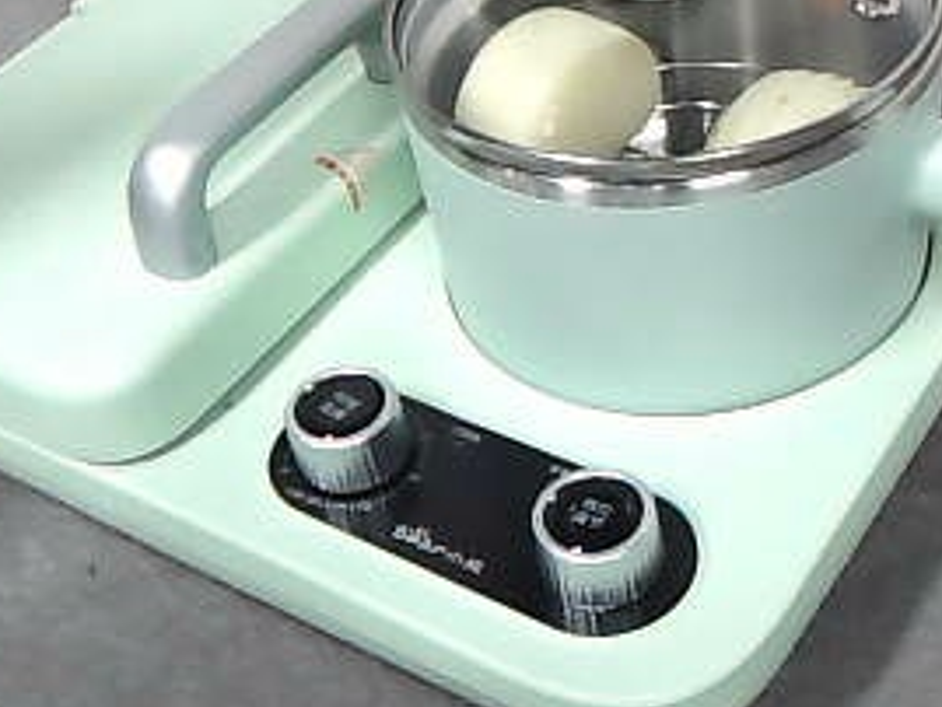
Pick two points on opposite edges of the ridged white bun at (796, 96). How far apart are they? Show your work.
Actual size ≈ 3.8 cm
Edge pixels: (716, 123), (849, 79)
Size in pixels = √((849 − 716)² + (123 − 79)²) = 140 px
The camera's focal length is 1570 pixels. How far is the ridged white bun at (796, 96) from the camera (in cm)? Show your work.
Depth = focal length × actual size ÷ size in pixels = 1570 × 3.8 ÷ 140 = 42.6 cm
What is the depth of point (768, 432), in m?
0.443
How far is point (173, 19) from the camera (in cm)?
57.6
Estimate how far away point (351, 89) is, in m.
0.509
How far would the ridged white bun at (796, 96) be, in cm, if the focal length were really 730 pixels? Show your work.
Depth = focal length × actual size ÷ size in pixels = 730 × 3.8 ÷ 140 = 19.8 cm
